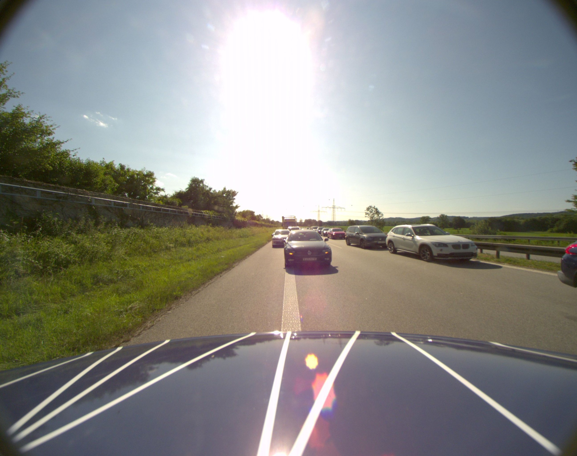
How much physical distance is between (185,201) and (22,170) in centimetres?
1521

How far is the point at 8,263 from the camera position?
4532mm

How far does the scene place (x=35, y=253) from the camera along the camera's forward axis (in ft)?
17.4

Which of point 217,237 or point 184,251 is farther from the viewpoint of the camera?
point 217,237

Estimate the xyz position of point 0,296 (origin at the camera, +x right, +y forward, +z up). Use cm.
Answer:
(-589, 413, -134)

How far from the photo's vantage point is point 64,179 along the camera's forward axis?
7.57 m

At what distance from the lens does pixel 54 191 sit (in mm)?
6612

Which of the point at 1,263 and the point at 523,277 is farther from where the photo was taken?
the point at 523,277

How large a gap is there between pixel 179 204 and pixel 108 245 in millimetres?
10731

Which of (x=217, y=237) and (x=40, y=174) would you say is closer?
(x=40, y=174)

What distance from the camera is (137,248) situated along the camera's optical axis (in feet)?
27.2

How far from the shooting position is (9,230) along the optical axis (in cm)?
551

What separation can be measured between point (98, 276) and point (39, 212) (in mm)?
3002

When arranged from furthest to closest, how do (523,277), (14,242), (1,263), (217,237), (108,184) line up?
(217,237), (108,184), (523,277), (14,242), (1,263)

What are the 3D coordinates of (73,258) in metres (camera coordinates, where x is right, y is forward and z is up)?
(-6.27, 5.88, -0.82)

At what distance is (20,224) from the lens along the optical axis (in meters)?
5.76

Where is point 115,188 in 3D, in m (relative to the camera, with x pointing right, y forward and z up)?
(-8.76, 10.19, 2.12)

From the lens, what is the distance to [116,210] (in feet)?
28.5

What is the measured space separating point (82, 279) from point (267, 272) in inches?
206

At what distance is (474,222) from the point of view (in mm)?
25978

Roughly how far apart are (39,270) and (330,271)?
816 centimetres

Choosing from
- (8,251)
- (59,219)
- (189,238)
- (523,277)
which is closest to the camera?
(8,251)

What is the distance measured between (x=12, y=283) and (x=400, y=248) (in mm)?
13009
